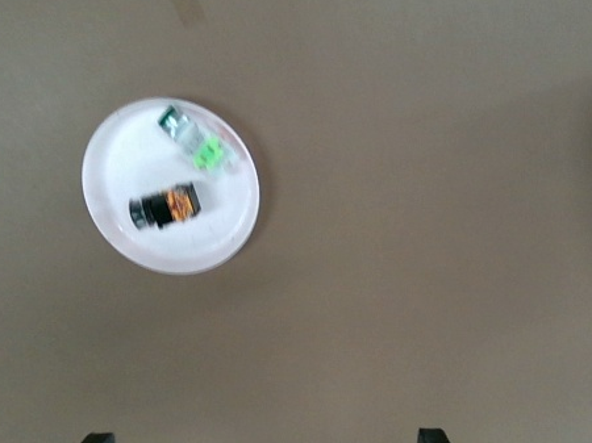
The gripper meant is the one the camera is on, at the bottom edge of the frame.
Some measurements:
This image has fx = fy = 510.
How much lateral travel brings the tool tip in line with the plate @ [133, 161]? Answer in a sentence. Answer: The arm's lateral step to align the jaws with the plate @ [133, 161] is 16.8 cm left.
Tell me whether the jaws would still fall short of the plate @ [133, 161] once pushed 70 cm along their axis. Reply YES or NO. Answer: NO.
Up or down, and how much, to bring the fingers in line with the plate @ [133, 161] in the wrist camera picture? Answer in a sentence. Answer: Aligning the fingers with the plate @ [133, 161], as seen in the wrist camera, takes a vertical move of 12.1 cm up.
